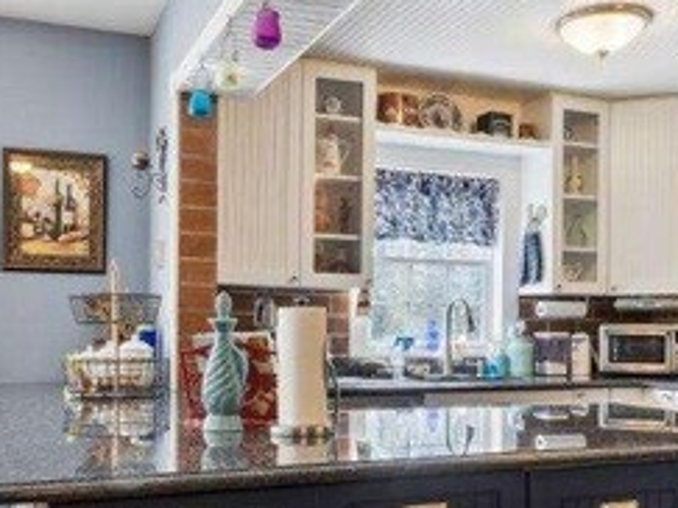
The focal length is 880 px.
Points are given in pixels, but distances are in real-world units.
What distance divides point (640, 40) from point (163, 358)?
251 cm

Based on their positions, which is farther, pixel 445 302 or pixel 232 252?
pixel 445 302

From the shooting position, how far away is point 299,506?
1.66m

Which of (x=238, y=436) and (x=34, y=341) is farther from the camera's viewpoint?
(x=34, y=341)

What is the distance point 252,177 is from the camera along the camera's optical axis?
4.16 meters

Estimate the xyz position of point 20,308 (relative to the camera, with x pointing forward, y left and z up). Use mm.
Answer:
(4233, 1515, -268)

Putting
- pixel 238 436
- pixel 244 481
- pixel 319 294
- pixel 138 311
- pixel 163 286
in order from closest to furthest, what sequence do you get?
1. pixel 244 481
2. pixel 238 436
3. pixel 138 311
4. pixel 163 286
5. pixel 319 294

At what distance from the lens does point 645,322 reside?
16.9ft

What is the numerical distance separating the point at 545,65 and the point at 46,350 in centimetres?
280

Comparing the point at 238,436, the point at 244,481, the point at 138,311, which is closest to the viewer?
the point at 244,481

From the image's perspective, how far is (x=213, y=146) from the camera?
3753 millimetres

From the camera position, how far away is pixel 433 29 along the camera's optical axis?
12.7 ft

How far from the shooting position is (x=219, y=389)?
2.10 meters

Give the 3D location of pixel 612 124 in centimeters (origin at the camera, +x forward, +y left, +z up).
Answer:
(491, -152, 71)

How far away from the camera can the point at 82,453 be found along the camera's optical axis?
1808mm

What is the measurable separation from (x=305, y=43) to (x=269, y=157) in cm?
99

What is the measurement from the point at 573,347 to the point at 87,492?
11.4 ft

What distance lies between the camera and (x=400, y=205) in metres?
4.91

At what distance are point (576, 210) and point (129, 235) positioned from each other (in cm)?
242

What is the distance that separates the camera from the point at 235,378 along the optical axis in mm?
2119

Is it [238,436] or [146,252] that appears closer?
[238,436]

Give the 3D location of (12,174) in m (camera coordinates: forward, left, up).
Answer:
(4.27, 1.55, 0.37)

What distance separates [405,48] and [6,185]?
78.5 inches
